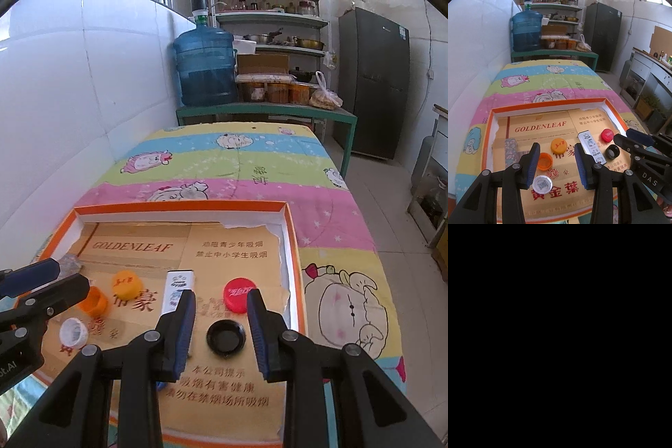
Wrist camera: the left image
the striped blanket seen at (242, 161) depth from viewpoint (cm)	38.4
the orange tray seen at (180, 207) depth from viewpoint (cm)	24.6
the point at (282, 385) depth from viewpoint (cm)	11.9
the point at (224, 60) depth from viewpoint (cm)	72.6
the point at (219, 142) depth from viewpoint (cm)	47.0
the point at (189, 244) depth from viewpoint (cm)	23.2
